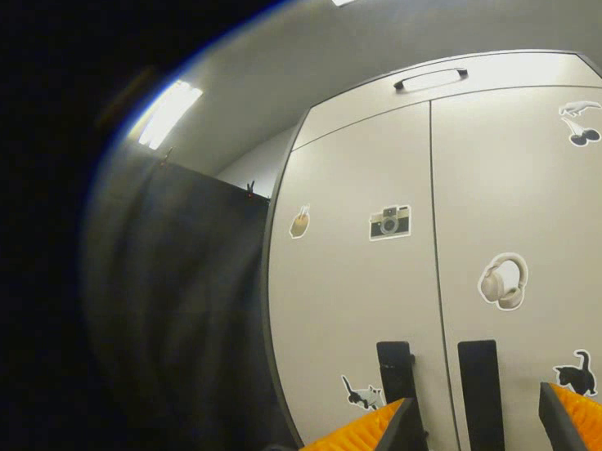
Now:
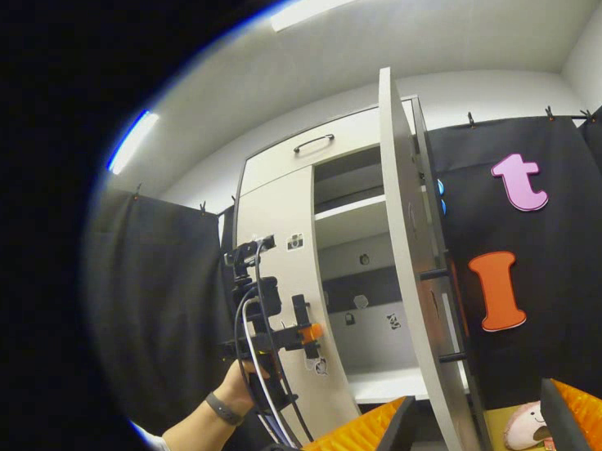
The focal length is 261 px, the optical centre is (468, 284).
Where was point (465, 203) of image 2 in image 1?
hidden
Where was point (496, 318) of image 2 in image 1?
out of view
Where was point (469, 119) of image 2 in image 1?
hidden
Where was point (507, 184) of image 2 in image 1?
out of view
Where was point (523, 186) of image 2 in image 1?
out of view
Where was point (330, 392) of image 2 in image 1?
hidden
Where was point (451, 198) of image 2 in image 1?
hidden
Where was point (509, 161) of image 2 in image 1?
out of view
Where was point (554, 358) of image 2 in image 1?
out of view
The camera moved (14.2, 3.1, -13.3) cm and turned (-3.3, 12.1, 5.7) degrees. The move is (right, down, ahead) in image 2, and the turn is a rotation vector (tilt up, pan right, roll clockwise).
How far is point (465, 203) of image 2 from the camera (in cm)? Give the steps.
Same point in image 1: hidden, so can't triangulate
Depth ≈ 88.0 cm
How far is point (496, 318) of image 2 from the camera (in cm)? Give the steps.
Same point in image 1: out of view, so can't triangulate
Depth ≈ 87.1 cm
